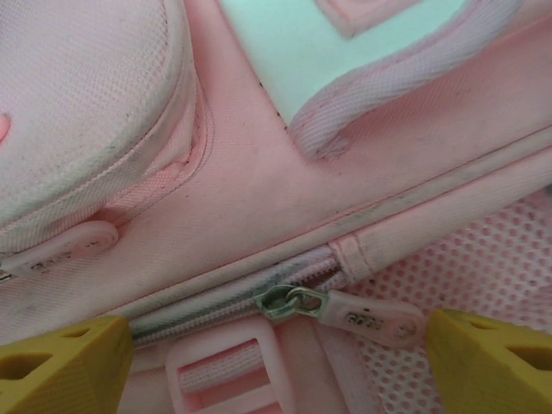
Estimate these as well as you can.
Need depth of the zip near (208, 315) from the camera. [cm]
It's 9.5 centimetres away.
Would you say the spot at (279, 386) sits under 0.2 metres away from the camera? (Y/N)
Y
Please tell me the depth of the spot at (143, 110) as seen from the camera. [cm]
Roughly 8.8 centimetres.
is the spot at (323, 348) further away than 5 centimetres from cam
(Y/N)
Y
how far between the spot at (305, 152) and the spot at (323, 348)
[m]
About 0.059 metres apart.
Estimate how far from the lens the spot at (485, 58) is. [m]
Close to 0.091 metres.
